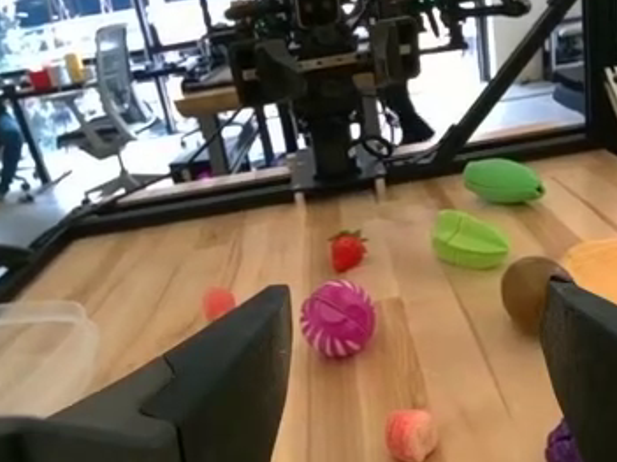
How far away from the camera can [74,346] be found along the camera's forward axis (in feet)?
1.37

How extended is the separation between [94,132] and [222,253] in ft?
10.66

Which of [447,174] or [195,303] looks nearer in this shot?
[195,303]

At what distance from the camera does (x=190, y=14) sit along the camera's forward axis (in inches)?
161.74

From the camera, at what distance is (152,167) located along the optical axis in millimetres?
3623

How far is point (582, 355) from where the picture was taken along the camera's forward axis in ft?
0.28

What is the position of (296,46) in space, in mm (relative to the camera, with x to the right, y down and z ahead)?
(-12, -186, 570)

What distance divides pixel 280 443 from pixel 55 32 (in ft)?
14.95

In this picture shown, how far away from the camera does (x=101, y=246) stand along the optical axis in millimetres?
751

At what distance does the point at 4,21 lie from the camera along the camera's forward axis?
13.902ft

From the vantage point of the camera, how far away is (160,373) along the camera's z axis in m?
0.07

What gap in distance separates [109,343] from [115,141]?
3.35 meters

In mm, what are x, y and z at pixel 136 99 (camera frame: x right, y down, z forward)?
(-1103, -855, 3750)

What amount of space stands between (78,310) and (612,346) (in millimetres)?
446

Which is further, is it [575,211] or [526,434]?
[575,211]

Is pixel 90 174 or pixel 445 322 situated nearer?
pixel 445 322

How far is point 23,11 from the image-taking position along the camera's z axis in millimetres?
4206

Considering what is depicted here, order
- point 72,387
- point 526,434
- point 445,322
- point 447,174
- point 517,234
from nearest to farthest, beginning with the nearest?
point 526,434 < point 72,387 < point 445,322 < point 517,234 < point 447,174

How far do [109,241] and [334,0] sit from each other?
42.2 centimetres

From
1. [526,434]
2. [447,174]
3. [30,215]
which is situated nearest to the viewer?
[526,434]

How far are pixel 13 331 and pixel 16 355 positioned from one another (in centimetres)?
3.2

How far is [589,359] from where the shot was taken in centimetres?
8.2

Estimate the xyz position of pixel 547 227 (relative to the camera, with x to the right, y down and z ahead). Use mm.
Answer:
(238, -3, 548)
